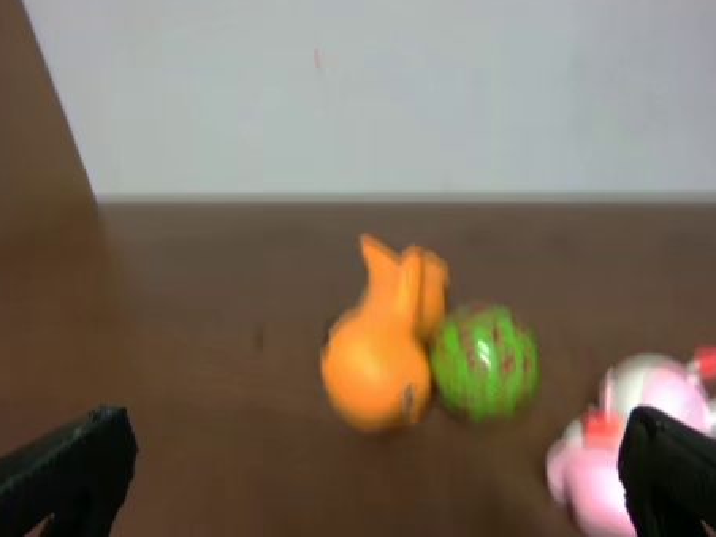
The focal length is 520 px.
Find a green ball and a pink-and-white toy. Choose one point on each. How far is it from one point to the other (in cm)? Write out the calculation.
Green ball: pixel (485, 347), depth ≈ 29.6 cm
Pink-and-white toy: pixel (651, 380), depth ≈ 27.5 cm
Offset across the image ≈ 8.7 cm
Depth offset = 29.6 - 27.5 = 2.1 cm
Total distance = √(offset across the image² + depth offset²) = √(8.7² + 2.1²) = 8.9 cm
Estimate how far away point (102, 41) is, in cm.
64.1
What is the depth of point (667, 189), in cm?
57.5
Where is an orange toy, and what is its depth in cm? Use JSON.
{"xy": [376, 373], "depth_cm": 29.7}
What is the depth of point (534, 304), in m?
0.431
